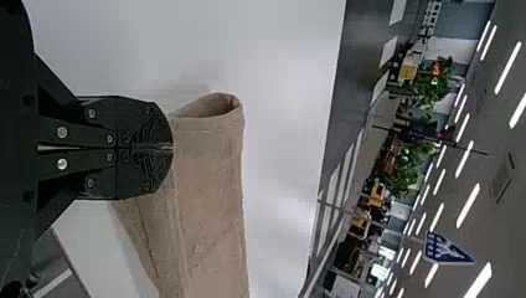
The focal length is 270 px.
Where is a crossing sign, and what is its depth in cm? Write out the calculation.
Pixel: (443, 251)
Edges: (425, 246), (468, 255)
Apparent size = sqrt((468 - 425)^2 + (255 - 246)^2) = 44 px
True size ≈ 47.6 cm
Distance = focal length * true size / apparent size = 270 * 47.6 / 44 = 292.1 cm
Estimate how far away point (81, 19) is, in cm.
18.8
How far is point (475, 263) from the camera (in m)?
4.778
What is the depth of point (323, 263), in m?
7.334
